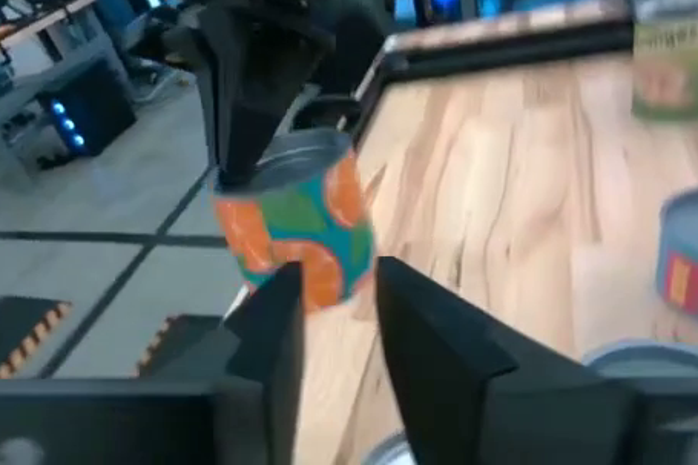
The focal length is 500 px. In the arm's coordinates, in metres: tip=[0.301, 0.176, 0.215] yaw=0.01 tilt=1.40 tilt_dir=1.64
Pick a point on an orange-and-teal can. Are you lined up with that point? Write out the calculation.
Orange-and-teal can: pixel (298, 226)
Where the gripper would land if lowered vertically: below the picture
Offset right in the picture: about -0.017 m
Offset up in the picture: about 0.069 m
Picture right, in the arm's axes = (cos(yaw), sin(yaw)) = (cos(0.01), sin(0.01)) = (1.000, 0.010)
Picture up, in the arm's axes = (-sin(yaw), cos(yaw)) = (-0.010, 1.000)
Move = offset right * picture right + offset up * picture up = -0.017 * (1.000, 0.010) + 0.069 * (-0.010, 1.000) = (-0.018, 0.069) m
New position = tip + move = (0.301, 0.176) + (-0.018, 0.069) = (0.283, 0.245) m
Distance to move = sqrt((-0.018)^2 + 0.069^2) = 0.071 m
Lined up (within 0.02 m)? 0.071 >= 0.02, so no
